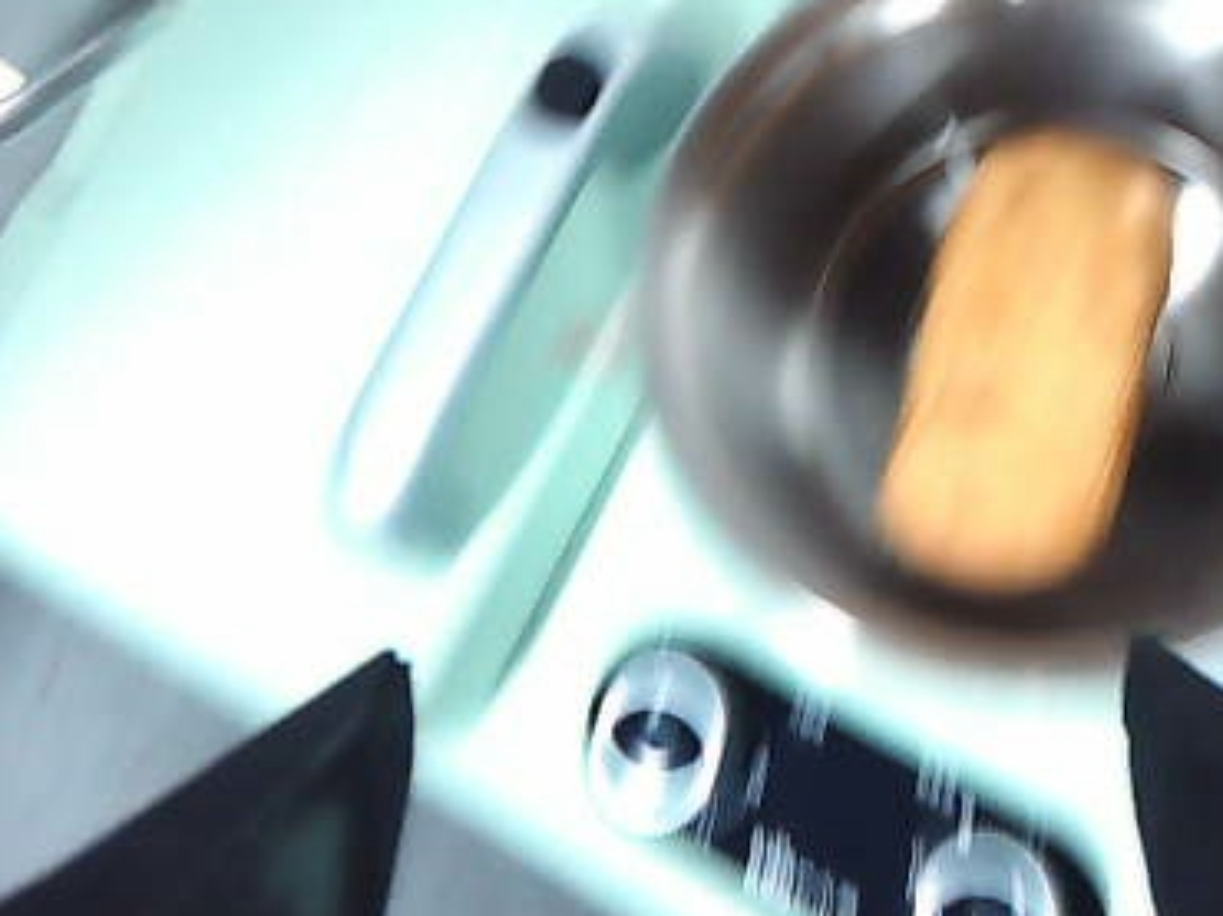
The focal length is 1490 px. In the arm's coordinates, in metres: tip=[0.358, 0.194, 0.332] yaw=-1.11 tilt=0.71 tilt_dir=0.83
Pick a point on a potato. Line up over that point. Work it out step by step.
Potato: pixel (1029, 355)
Spot straight below the gripper: (1060, 750)
Gap right in the image ≈ 0.007 m, after correcting for the viewing angle (in raw pixels, the point is left of the landing spot)
Gap up in the image ≈ 0.069 m
Image right, in the arm's axes = (cos(yaw), sin(yaw)) = (cos(-1.11), sin(-1.11)) = (0.445, -0.896)
Image up, in the arm's axes = (-sin(yaw), cos(yaw)) = (0.896, 0.445)
Move = gap right × image right + gap up × image up = 0.007 × (0.445, -0.896) + 0.069 × (0.896, 0.445) = (0.065, 0.024) m
Goal = tip + move = (0.358, 0.194) + (0.065, 0.024) = (0.423, 0.218) m
Length of the move = √(0.065² + 0.024²) = 0.069 m
Lined up before moving (within 0.02 m)? 0.069 ≥ 0.02, so no
